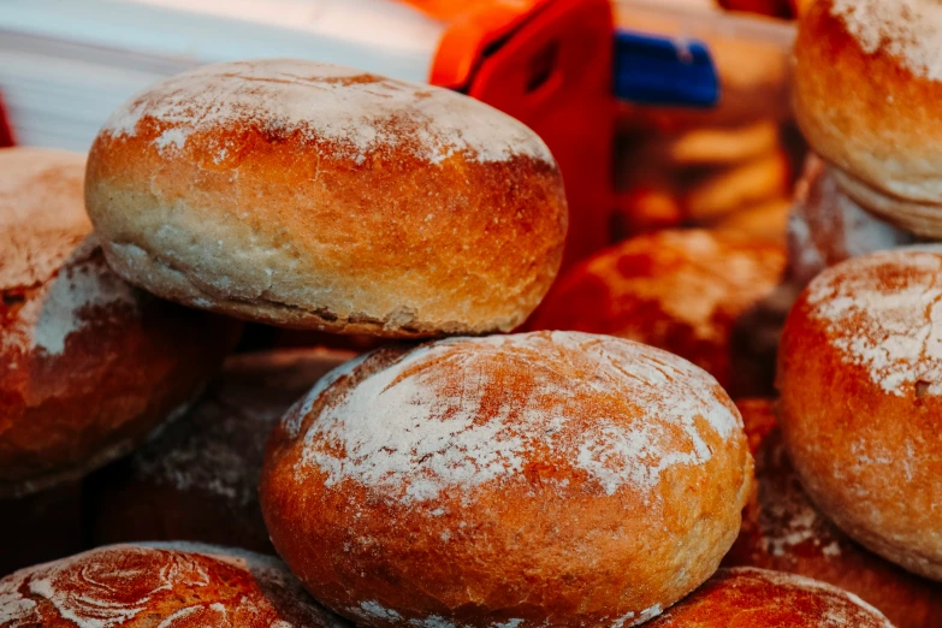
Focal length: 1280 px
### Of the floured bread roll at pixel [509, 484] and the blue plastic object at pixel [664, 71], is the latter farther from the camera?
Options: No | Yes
Yes

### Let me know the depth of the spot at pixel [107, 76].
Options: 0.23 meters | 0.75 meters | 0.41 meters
0.75 meters

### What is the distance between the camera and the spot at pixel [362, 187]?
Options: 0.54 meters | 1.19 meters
0.54 meters

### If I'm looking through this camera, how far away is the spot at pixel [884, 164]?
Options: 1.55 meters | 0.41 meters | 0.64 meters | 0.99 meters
0.64 meters

